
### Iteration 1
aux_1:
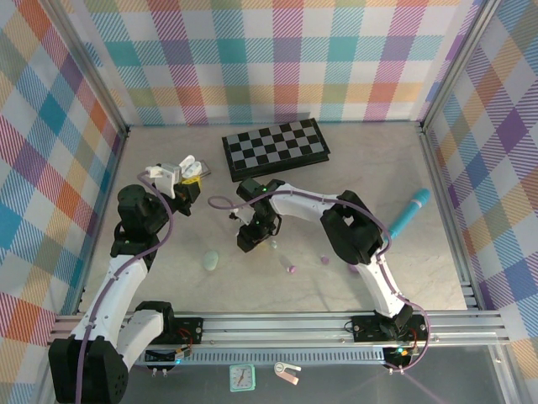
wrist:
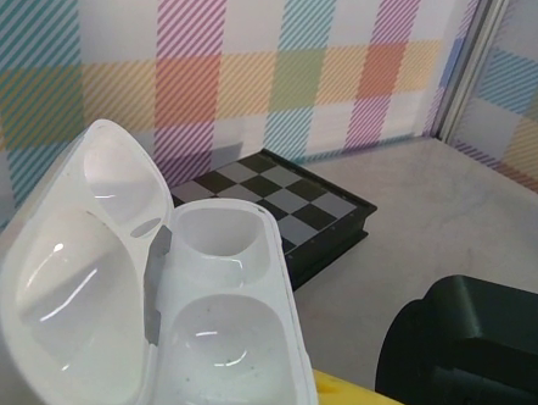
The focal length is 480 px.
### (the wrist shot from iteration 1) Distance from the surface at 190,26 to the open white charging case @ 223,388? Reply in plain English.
The distance is about 549 mm.

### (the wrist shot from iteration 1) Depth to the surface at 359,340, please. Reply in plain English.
It's about 460 mm away.


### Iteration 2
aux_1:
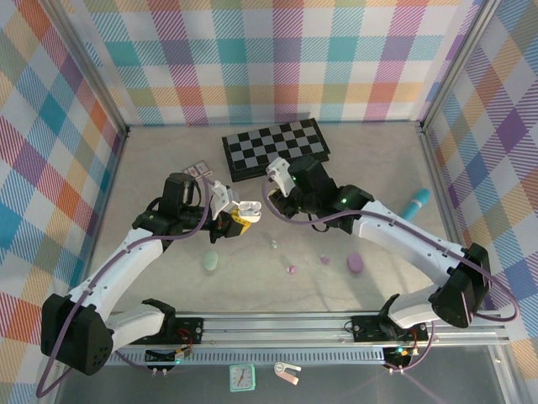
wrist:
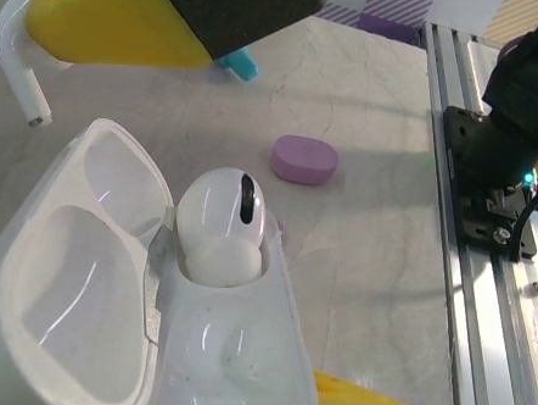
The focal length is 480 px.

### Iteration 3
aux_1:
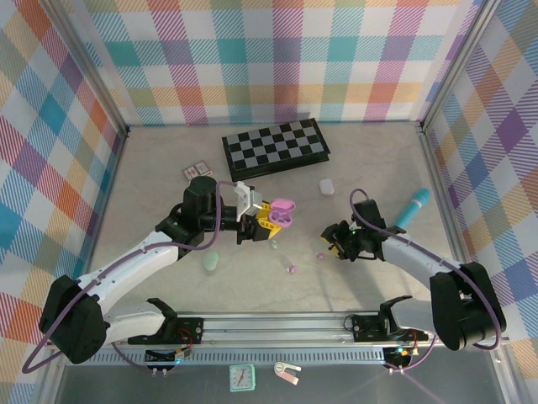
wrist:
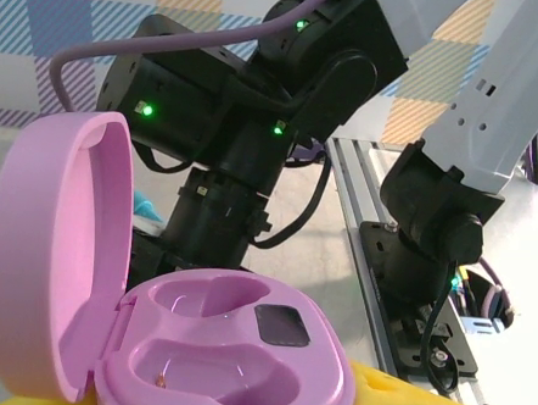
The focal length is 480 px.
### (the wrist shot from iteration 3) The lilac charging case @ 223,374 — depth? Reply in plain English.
Maybe 74 mm.

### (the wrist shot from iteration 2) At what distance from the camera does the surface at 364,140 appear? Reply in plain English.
Estimated at 504 mm.

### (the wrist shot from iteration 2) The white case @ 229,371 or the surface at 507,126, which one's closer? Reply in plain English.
The white case @ 229,371 is closer to the camera.

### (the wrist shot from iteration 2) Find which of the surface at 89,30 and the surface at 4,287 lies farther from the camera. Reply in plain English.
I think the surface at 89,30.

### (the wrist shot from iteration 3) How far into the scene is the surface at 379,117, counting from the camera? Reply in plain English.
I'd estimate 739 mm.

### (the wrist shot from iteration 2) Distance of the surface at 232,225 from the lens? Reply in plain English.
Close to 75 mm.

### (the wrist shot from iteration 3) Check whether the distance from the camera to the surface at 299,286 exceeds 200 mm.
Yes.

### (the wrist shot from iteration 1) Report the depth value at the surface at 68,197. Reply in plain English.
Close to 63 mm.

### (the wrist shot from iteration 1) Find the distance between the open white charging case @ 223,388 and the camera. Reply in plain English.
It's roughly 58 mm from the lens.

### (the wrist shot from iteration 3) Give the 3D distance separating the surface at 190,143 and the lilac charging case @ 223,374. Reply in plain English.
Close to 213 mm.

